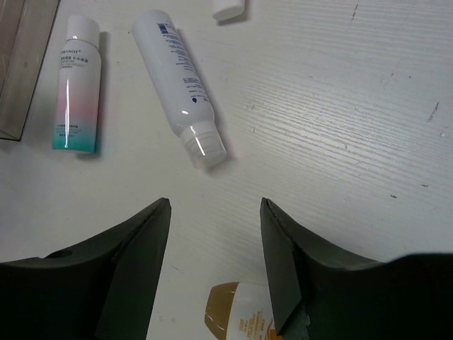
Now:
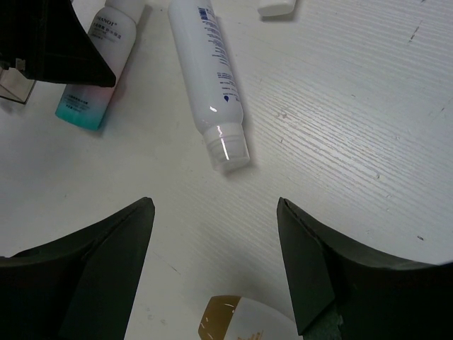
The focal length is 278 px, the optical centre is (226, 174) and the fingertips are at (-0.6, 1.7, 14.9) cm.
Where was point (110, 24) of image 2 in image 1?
[74, 52]
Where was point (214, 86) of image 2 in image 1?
[182, 91]
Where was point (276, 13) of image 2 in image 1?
[230, 16]
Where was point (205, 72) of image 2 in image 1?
[173, 80]
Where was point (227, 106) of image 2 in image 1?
[196, 107]
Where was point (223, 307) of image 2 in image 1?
[224, 294]
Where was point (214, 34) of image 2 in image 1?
[176, 44]
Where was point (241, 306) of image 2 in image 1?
[239, 291]
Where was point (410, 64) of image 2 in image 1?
[357, 39]
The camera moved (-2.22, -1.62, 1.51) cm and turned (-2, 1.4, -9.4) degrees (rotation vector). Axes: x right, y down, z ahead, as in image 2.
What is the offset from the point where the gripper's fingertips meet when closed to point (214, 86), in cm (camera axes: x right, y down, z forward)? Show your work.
Match in image 1: (182, 91)
Lens distortion: small
With the camera's turn undone = (182, 91) rotated by (2, -1.4, 9.4) degrees = (190, 73)
Disparity in x = 190 - 214 = -24 px
Pixels from centre = 190 - 226 = -36 px
Depth = (focal length * move right - pixels from centre * move ahead) / disparity = (278 * (-2.22) - (-36) * 1.51) / (-24) = (-617.16 - (-54.36)) / (-24) = -562.8 / (-24) = 23.4 cm
Right of the camera = (x - centre x) * depth / focal length = (214 - 226) * 23.4 / 278 = -1.0 cm
Down from the camera = (y - centre y) * depth / focal length = (86 - 174) * 23.4 / 278 = -7.4 cm
From the fingertips = (right, down, depth) - fingertips = (-1.0, -7.4, 23.4) - (-0.6, 1.7, 14.9) = (-0.4, -9.1, 8.5) cm
Between the fingers? no
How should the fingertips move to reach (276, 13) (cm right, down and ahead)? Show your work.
Match in image 1: (230, 16)
Lens distortion: small
With the camera's turn undone = (230, 16) rotated by (2, -1.4, 9.4) degrees = (250, 5)
Disparity in x = 250 - 276 = -26 px
Pixels from centre = 250 - 226 = 24 px
Depth = (focal length * move right - pixels from centre * move ahead) / disparity = (278 * (-2.22) - 24 * 1.51) / (-26) = (-617.16 - 36.24) / (-26) = -653.4 / (-26) = 25.1 cm
Right of the camera = (x - centre x) * depth / focal length = (276 - 226) * 25.1 / 278 = 4.5 cm
Down from the camera = (y - centre y) * depth / focal length = (13 - 174) * 25.1 / 278 = -14.5 cm
From the fingertips = (right, down, depth) - fingertips = (4.5, -14.5, 25.1) - (-0.6, 1.7, 14.9) = (5.1, -16.2, 10.2) cm
Between the fingers? no
